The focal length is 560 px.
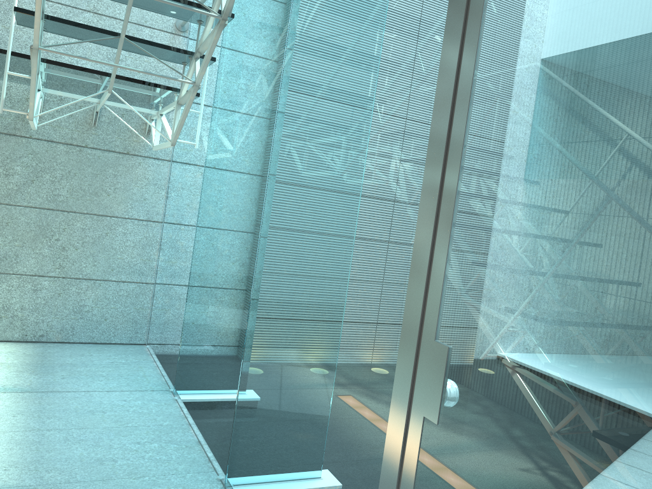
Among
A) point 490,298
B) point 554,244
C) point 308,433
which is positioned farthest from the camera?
point 308,433

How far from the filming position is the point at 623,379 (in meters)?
0.71

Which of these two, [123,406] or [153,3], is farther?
[123,406]

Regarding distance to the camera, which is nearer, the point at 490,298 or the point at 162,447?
the point at 490,298

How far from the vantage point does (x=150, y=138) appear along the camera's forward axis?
3.60 meters

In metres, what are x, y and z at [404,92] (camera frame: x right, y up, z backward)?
(0.17, 0.29, -1.25)

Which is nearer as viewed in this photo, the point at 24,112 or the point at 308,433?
the point at 308,433

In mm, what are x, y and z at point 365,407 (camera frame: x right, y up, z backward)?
(86, -403, -1244)

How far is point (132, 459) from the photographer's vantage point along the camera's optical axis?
6.94 ft

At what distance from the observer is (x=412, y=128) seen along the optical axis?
1205mm

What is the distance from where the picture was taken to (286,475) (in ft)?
5.13

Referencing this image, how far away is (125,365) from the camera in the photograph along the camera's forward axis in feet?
10.6

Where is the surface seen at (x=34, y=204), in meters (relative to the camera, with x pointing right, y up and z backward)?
(-1.73, 0.12, -3.34)

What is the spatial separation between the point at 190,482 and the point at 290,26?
164cm

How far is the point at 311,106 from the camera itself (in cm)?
171

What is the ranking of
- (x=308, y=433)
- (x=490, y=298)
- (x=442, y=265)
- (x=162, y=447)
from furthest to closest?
(x=162, y=447) > (x=308, y=433) > (x=442, y=265) > (x=490, y=298)

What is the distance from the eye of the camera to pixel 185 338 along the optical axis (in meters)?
2.76

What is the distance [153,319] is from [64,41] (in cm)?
176

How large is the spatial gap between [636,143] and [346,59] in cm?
94

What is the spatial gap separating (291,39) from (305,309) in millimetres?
942

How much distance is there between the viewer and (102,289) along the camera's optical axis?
11.6 ft

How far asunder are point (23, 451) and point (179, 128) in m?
1.48

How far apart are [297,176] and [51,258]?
2.31 m
